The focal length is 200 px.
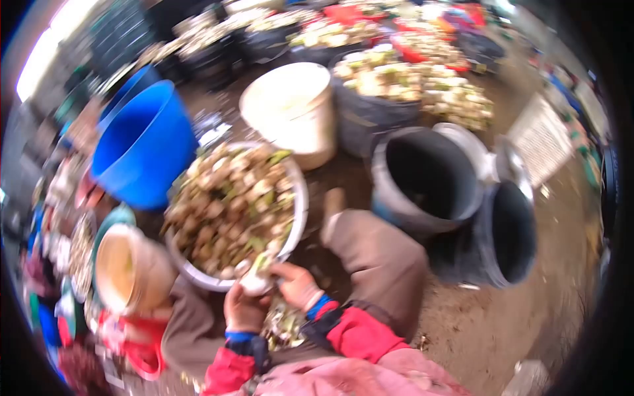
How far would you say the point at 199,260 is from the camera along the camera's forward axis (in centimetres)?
62.0

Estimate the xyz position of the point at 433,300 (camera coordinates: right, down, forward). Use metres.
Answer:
(0.484, 0.419, 0.597)

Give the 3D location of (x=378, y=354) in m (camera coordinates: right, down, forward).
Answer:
(0.122, 0.282, 0.255)

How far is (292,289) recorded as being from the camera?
1.261ft

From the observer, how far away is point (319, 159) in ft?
2.68

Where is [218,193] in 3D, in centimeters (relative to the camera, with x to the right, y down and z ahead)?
(-30.6, 0.2, 64.0)

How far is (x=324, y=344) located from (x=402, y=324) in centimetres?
16.5

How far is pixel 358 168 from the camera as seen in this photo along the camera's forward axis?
34.87 inches

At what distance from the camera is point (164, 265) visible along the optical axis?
1.648 ft

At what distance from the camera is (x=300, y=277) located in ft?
1.31

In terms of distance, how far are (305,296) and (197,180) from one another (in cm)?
49.7

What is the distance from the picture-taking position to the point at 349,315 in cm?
34.8

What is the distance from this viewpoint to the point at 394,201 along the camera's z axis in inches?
18.08

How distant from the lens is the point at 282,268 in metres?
0.41
